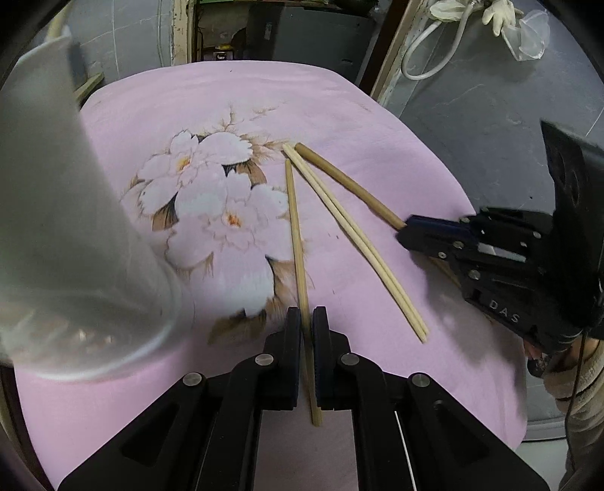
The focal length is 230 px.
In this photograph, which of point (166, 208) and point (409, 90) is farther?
point (409, 90)

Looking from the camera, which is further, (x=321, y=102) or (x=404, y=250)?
(x=321, y=102)

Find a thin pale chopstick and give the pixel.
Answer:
[295,234]

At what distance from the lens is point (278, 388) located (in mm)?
68

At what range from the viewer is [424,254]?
0.166 meters

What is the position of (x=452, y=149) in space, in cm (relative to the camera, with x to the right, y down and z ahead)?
(52.1, -37.0, 62.9)

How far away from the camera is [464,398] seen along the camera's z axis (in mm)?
115

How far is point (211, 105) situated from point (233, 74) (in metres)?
0.104

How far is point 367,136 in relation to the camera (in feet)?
0.731

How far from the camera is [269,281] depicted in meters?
0.131

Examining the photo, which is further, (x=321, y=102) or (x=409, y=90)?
(x=409, y=90)

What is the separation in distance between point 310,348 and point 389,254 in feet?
0.287

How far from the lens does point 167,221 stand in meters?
0.133

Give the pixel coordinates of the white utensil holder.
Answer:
(57, 227)

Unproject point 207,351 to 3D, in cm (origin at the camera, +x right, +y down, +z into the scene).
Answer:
(-5.0, 5.0, 10.5)

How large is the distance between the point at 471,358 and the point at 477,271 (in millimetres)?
78

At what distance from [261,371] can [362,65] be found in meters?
1.332

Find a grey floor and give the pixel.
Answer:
(510, 113)

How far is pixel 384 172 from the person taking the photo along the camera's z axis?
0.645 feet

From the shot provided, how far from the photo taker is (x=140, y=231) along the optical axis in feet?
0.416
